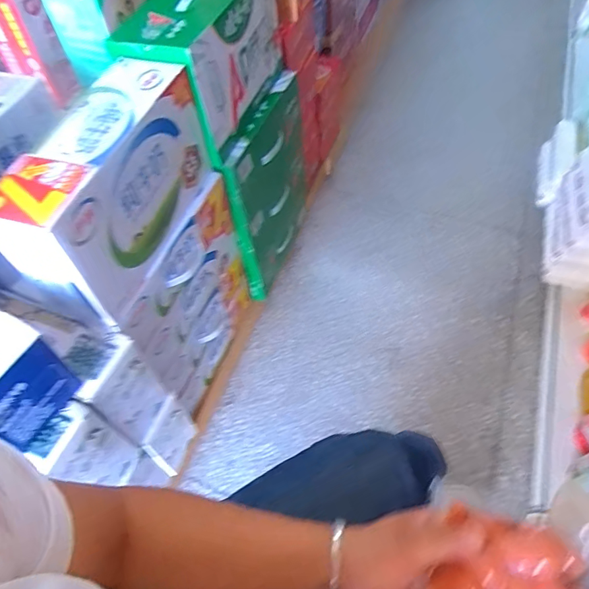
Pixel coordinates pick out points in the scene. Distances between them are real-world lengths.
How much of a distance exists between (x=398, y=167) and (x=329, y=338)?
782mm

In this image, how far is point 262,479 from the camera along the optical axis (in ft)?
1.80

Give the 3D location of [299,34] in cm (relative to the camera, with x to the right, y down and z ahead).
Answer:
(0.9, -60.9, 105.0)

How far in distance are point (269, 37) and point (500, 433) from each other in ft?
3.33

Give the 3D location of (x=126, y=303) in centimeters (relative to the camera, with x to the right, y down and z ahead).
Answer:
(-25.4, 1.3, 66.2)

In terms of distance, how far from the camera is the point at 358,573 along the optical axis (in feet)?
1.09

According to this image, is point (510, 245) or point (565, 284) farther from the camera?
point (510, 245)

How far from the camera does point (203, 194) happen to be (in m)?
0.80

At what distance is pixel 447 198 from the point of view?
1.56 metres

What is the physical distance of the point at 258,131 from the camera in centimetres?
90.4

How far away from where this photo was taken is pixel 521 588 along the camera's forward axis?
289mm

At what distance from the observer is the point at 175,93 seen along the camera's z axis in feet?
2.18

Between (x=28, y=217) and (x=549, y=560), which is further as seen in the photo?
(x=28, y=217)

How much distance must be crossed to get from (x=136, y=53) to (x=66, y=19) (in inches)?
8.75

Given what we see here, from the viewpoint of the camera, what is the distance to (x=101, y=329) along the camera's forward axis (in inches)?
26.02

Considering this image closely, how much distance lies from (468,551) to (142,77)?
0.68m

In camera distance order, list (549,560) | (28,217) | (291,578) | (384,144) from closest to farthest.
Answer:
(549,560) → (291,578) → (28,217) → (384,144)

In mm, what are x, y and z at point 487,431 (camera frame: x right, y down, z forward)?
(452, 320, 1079)

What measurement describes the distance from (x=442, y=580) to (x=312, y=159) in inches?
49.98

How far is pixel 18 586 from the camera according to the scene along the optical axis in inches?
7.82

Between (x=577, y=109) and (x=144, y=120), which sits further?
(x=577, y=109)

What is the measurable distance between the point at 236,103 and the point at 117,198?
1.187ft

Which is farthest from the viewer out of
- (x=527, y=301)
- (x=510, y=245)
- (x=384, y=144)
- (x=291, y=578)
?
(x=384, y=144)
